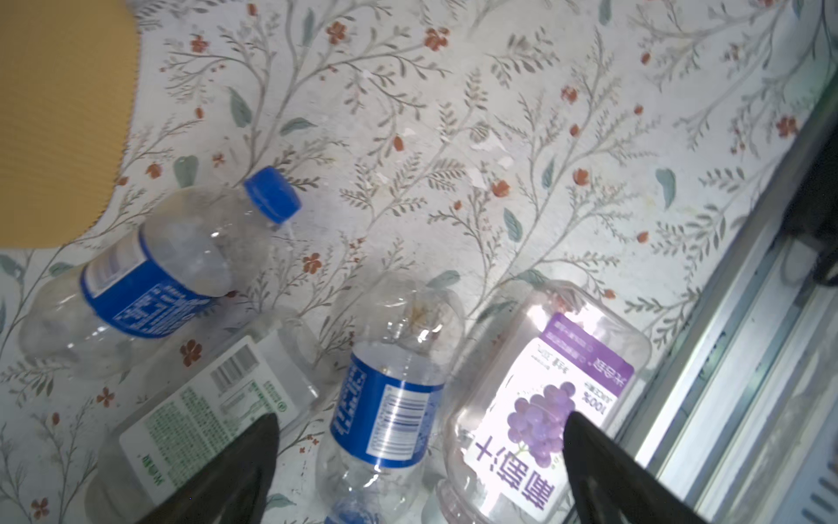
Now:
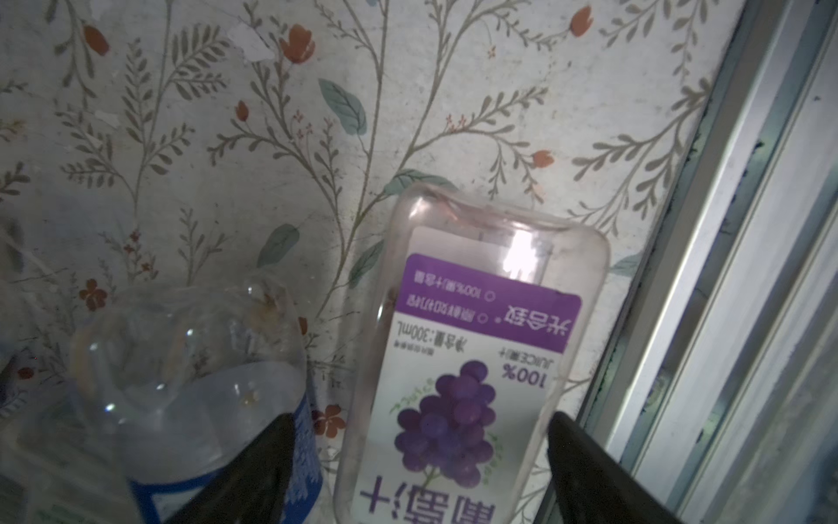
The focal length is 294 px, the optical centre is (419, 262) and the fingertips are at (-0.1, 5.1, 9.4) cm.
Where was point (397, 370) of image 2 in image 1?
[526, 372]
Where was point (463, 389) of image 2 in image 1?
[558, 397]
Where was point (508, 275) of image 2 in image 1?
[601, 341]
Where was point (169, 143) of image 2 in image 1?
[409, 203]
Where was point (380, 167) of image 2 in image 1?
[520, 262]
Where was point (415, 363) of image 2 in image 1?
[538, 371]
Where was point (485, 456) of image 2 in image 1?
[557, 449]
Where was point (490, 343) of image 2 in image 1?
[581, 375]
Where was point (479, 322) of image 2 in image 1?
[579, 361]
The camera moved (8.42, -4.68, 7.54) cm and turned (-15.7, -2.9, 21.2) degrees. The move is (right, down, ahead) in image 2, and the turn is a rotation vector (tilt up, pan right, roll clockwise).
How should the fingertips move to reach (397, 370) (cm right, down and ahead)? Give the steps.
In image 1: (526, 372)
Lens distortion: small
Corrected for the turn = (526, 372) rotated by (15.7, 2.9, -21.2) degrees = (555, 243)
Parallax in x = 555 - 397 = 158 px
Pixels from centre = 555 - 419 = 136 px
Depth = (focal length × move right - pixels from centre × move ahead) / parallax = (294 × 8.42 - 136 × 7.54) / 158 = (2475.48 - 1025.44) / 158 = 1450.04 / 158 = 9.2 cm
Right of the camera ≈ -0.7 cm
Down from the camera ≈ 3.2 cm
Offset = (right, down, depth) - fingertips = (-0.7, 3.2, 9.2) - (-0.1, 5.1, 9.4) = (-0.6, -1.9, -0.2) cm
Between the fingers? no
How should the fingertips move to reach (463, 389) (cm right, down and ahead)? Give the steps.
In image 1: (558, 397)
Lens distortion: small
Corrected for the turn = (558, 397) rotated by (15.7, 2.9, -21.2) degrees = (592, 254)
Parallax in y = 254 - 389 = -135 px
Pixels from centre = 254 - 262 = -8 px
Depth = (focal length × move down - pixels from centre × move ahead) / parallax = (294 × (-4.68) - (-8) × 7.54) / (-135) = (-1375.92 - (-60.32)) / (-135) = -1315.6 / (-135) = 9.7 cm
Right of the camera ≈ 1.5 cm
Down from the camera ≈ 3.9 cm
Offset = (right, down, depth) - fingertips = (1.5, 3.9, 9.7) - (-0.1, 5.1, 9.4) = (1.6, -1.2, 0.3) cm
Between the fingers? maybe
